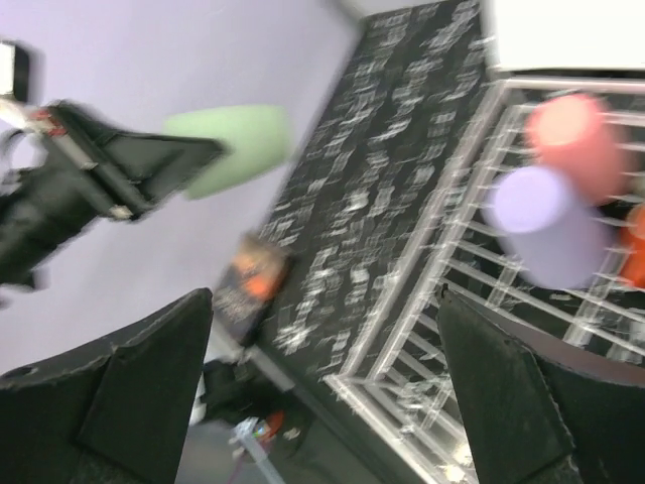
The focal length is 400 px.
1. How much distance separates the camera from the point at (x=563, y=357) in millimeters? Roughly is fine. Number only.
81
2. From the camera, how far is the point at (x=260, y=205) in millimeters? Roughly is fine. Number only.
893
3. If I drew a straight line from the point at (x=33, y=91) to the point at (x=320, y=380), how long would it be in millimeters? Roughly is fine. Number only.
508
